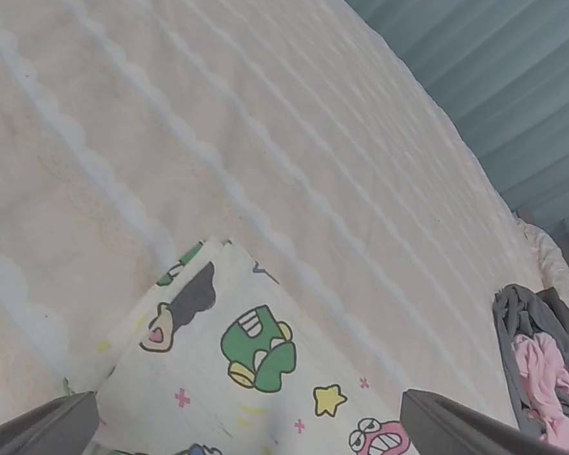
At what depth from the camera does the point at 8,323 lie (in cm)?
10.6

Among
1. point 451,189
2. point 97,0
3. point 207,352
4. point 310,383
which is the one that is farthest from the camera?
point 451,189

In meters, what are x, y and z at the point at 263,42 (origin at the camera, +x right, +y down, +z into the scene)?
(-0.023, -0.238, 0.398)

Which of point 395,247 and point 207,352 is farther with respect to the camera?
point 395,247

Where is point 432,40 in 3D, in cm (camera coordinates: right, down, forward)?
(62.9, -77.4, 125.0)

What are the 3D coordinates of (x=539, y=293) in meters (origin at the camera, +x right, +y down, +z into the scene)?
(0.574, 0.142, 0.651)

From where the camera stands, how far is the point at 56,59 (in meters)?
0.181

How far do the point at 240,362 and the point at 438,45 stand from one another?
1.522 m

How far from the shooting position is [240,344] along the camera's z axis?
170mm

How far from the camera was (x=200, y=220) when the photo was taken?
0.662ft

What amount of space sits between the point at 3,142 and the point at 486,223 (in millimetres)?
890

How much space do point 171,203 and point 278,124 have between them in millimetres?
164

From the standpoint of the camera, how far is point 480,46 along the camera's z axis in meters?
1.190

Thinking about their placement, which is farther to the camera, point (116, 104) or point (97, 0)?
point (97, 0)

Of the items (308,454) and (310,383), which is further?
(310,383)

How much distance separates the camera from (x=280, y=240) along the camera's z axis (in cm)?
24.2

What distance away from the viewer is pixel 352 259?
0.961ft

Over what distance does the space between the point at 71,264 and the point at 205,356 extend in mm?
78

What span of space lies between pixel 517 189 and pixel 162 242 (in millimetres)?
1770

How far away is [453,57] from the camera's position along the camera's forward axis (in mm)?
1253

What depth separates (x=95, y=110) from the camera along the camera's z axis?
18.6 cm

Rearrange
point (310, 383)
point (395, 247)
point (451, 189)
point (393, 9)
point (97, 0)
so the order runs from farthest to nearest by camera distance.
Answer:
point (393, 9) → point (451, 189) → point (395, 247) → point (97, 0) → point (310, 383)

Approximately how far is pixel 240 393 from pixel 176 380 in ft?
0.116
